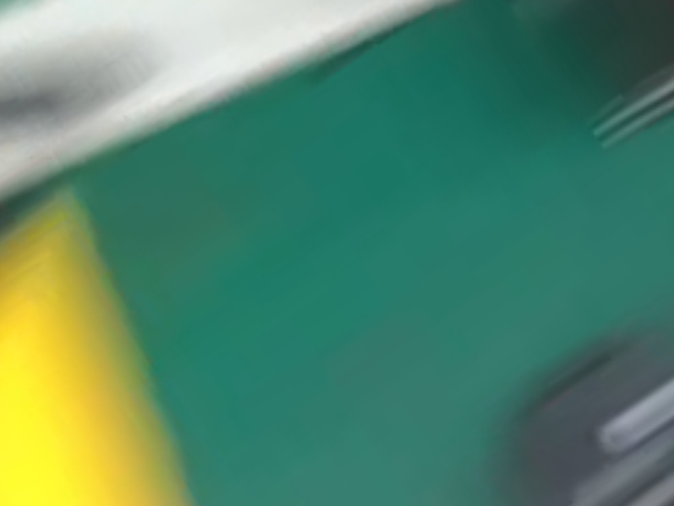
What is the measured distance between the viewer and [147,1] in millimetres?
357

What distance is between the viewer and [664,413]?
12.22 inches

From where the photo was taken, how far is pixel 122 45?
1.163ft

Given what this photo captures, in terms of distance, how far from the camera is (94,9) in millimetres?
358

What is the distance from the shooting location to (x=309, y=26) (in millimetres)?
357

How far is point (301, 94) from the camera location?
1.197 ft
